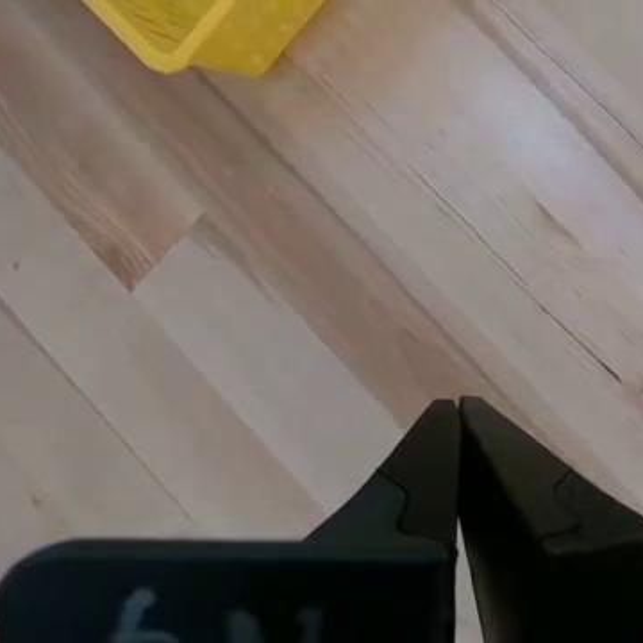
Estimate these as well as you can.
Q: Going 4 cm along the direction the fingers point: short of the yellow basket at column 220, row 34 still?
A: Yes.
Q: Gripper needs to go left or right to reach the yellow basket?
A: Left.
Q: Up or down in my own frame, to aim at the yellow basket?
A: Up.
